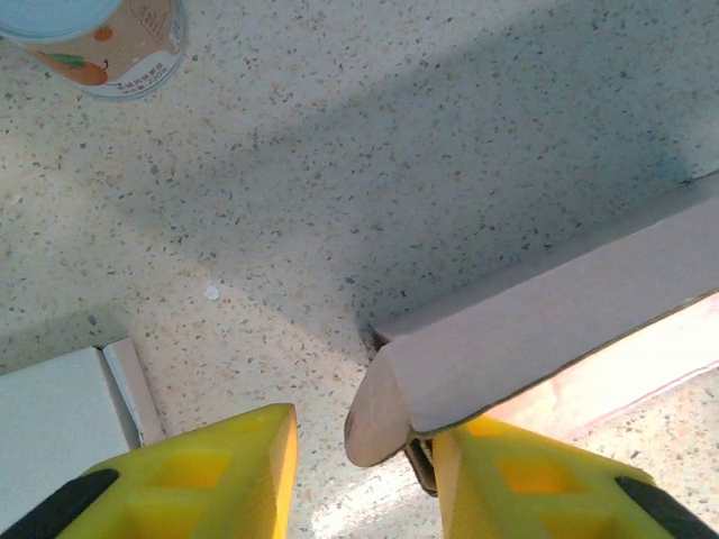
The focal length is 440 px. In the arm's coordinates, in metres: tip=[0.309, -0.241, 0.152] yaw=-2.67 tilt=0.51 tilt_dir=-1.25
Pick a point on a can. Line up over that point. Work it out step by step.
Can: pixel (116, 49)
Where the gripper would land: (346, 342)
Error right in the picture ≈ -0.101 m
Error up in the picture ≈ 0.132 m
Picture right, in the arm's axes = (cos(yaw), sin(yaw)) = (cos(-2.67), sin(-2.67)) = (-0.891, -0.454)
Picture up, in the arm's axes = (-sin(yaw), cos(yaw)) = (0.454, -0.891)
Move = error right × picture right + error up × picture up = -0.101 × (-0.891, -0.454) + 0.132 × (0.454, -0.891) = (0.150, -0.072) m
Target = tip + move = (0.309, -0.241) + (0.150, -0.072) = (0.459, -0.313) m
Length of the move = √(0.150² + (-0.072)²) = 0.166 m
Lined up before moving (within 0.02 m)? 0.166 ≥ 0.02, so no
